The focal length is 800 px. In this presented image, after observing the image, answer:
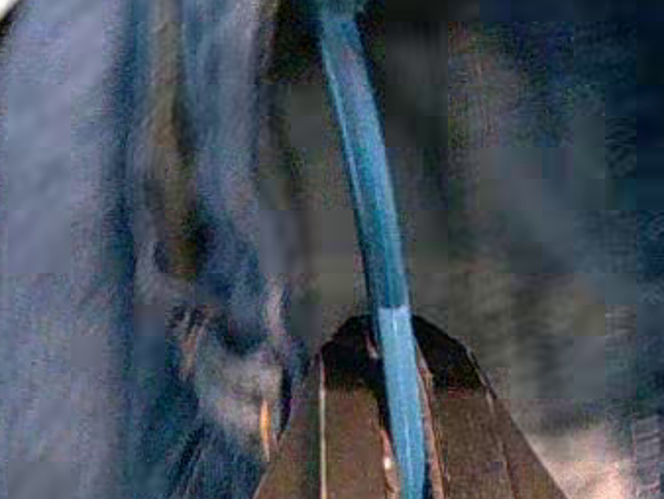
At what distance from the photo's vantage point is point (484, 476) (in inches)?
2.96

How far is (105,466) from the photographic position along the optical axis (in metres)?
0.123

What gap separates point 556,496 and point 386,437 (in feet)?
0.055

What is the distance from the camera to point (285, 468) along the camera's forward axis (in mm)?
75

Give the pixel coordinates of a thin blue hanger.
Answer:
(364, 193)

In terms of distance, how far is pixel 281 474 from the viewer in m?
0.074

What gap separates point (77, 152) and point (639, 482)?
0.352 feet

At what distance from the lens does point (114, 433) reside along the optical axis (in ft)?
0.397

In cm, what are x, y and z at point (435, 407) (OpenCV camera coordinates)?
(1.0, 1.6, 8.1)

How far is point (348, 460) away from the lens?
7.5 centimetres

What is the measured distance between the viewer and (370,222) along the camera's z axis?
0.084m

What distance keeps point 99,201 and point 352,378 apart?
2.49 inches

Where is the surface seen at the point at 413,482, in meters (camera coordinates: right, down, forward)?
(0.008, 0.022, 0.075)

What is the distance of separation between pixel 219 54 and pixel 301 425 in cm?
5.2

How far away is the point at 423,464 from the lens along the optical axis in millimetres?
76
